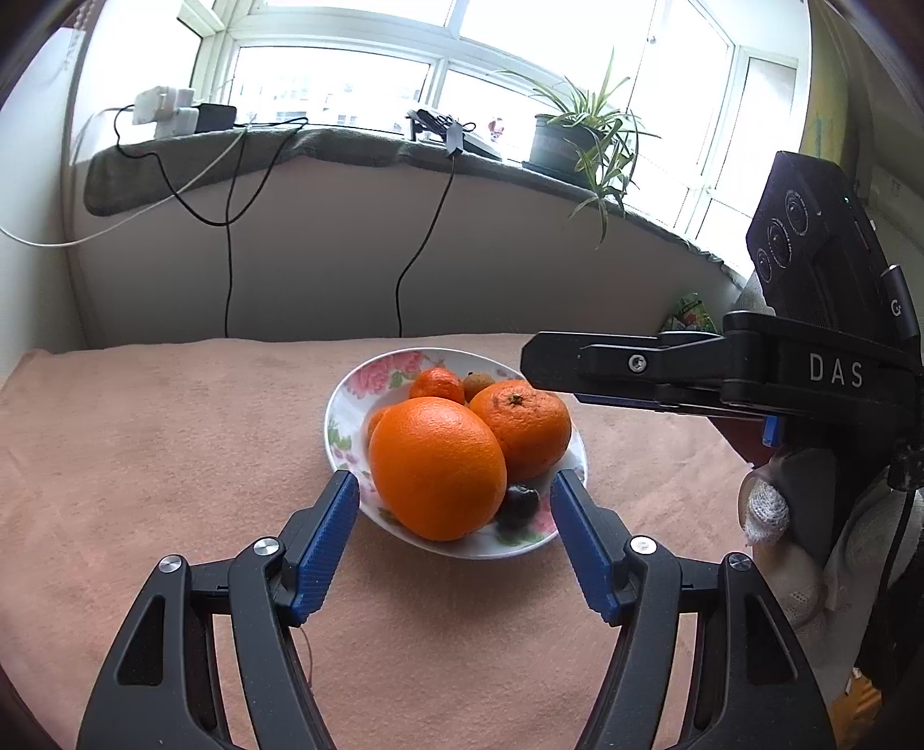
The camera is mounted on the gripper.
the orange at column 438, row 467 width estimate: 6.1 cm.
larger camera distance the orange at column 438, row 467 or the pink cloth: The pink cloth.
